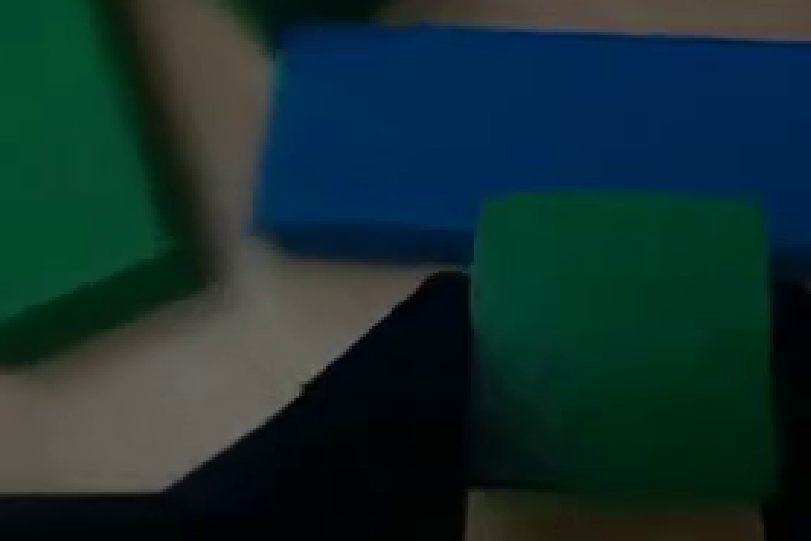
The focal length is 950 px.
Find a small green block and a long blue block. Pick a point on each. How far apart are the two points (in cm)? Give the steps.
Small green block: pixel (623, 344), depth ≈ 8.9 cm
Long blue block: pixel (611, 149), depth ≈ 11.8 cm
Difference across the image ≈ 1.9 cm
Depth difference = 11.8 − 8.9 = 2.9 cm
Straight-line distance = √(difference across the image² + depth difference²) = √(1.9² + 2.9²) = 3.5 cm
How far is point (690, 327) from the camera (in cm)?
9.0
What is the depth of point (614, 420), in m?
0.087
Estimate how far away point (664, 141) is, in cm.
11.8
